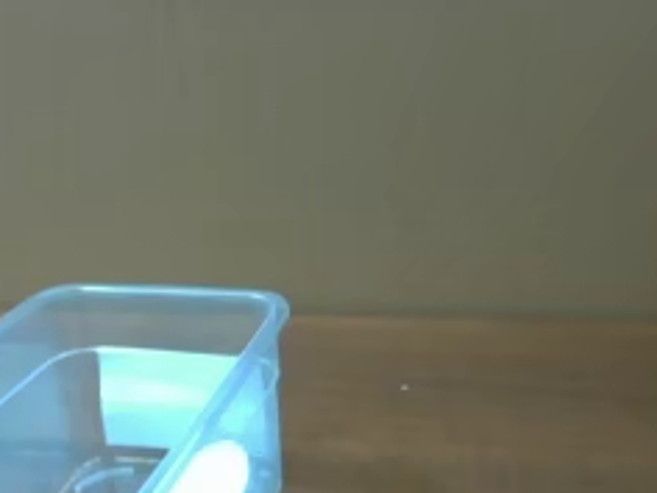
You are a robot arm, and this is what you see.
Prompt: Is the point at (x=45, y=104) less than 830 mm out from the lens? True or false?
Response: true

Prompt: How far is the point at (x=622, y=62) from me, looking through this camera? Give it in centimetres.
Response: 55.4 cm

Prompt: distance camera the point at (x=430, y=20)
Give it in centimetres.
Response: 56.7 cm

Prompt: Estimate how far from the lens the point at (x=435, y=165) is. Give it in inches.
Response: 23.6 in

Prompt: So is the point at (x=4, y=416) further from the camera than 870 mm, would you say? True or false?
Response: false

